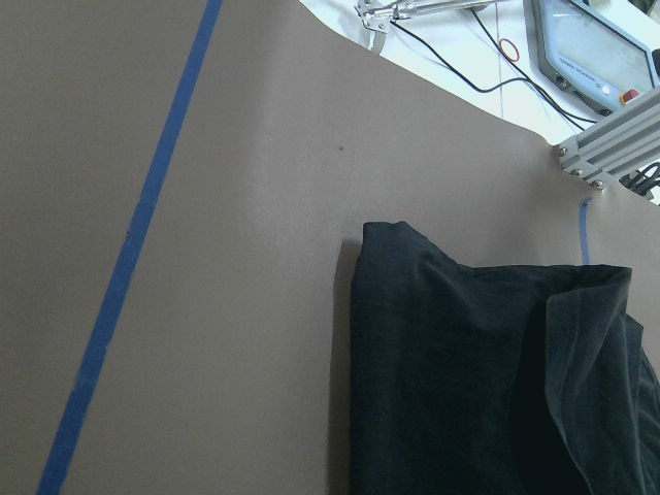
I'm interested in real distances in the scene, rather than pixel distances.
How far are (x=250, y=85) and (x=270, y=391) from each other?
0.711 feet

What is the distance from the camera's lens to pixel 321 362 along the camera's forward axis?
11.98 inches

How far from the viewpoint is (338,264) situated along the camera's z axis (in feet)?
1.10

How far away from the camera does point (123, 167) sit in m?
0.29

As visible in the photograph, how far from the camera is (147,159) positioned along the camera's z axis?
295 millimetres

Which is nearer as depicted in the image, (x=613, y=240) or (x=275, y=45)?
(x=275, y=45)

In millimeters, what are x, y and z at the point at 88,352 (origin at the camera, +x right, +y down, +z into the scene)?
(-123, 52, 244)

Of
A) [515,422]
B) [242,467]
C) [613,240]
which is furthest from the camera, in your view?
[613,240]

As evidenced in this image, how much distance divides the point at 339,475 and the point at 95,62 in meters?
0.30

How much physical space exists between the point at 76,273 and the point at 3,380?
60 mm

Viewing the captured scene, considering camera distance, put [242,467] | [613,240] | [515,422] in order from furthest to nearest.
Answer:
[613,240]
[515,422]
[242,467]

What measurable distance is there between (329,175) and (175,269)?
0.447 feet

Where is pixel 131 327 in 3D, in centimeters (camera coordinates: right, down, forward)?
(-10.7, 4.1, 25.7)

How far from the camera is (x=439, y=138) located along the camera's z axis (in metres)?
0.43

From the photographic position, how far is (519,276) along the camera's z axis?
1.270ft

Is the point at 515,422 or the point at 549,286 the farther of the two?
the point at 549,286

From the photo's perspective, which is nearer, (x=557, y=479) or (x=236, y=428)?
(x=236, y=428)

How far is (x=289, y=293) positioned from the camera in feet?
1.01

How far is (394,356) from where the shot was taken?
0.31m

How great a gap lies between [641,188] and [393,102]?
1.485 feet

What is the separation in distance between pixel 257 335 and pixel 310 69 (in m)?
0.22

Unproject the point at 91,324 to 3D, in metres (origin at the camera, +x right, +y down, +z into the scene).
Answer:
(-0.124, 0.038, 0.249)

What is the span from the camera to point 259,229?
31.4 centimetres
